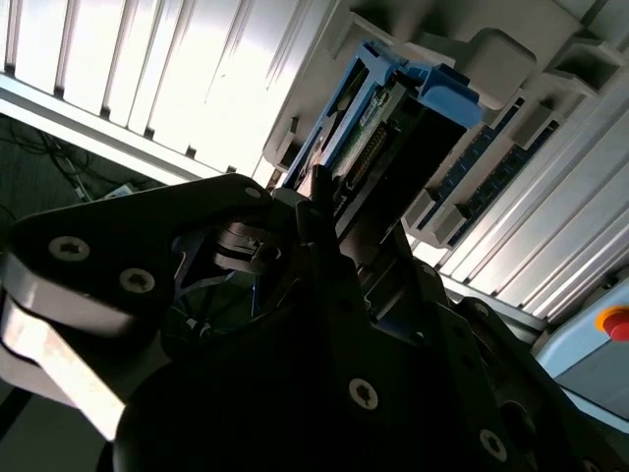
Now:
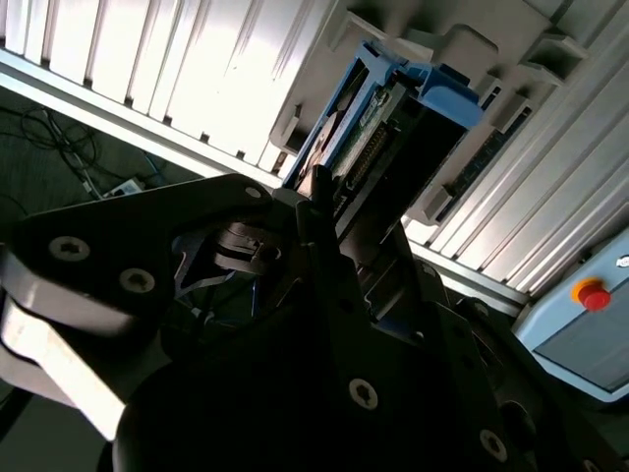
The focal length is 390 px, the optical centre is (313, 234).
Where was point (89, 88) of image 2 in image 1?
[61, 97]
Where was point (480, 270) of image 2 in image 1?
[493, 295]
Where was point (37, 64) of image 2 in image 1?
[1, 71]
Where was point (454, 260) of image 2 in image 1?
[466, 284]
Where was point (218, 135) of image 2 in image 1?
[206, 150]
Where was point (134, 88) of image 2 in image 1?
[111, 98]
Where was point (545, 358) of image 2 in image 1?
[564, 388]
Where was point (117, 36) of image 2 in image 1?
[89, 40]
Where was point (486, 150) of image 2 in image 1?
[504, 168]
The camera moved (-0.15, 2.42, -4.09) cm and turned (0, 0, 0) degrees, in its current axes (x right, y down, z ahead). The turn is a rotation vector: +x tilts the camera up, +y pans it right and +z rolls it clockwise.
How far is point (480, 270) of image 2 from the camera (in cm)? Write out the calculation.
In image 1: (493, 295)
Lens distortion: small
Without the rotation = (493, 295) rotated by (0, 0, 0) degrees = (493, 295)
Parallax in y = 295 - 270 = 25 px
Pixels from centre = 295 - 234 = 61 px
Depth = (focal length × move down - pixels from centre × move ahead) / parallax = (390 × 2.42 - 61 × (-4.09)) / 25 = (943.8 - (-249.49)) / 25 = 1193.29 / 25 = 47.7 cm
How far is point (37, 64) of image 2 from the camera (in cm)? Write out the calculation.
In image 1: (1, 71)
Lens distortion: small
Without the rotation = (1, 71) rotated by (0, 0, 0) degrees = (1, 71)
Parallax in x = 1 - 37 = -36 px
Pixels from centre = 1 - 313 = -312 px
Depth = (focal length × move right - pixels from centre × move ahead) / parallax = (390 × (-0.15) - (-312) × (-4.09)) / (-36) = (-58.5 - 1276.08) / (-36) = -1334.58 / (-36) = 37.1 cm
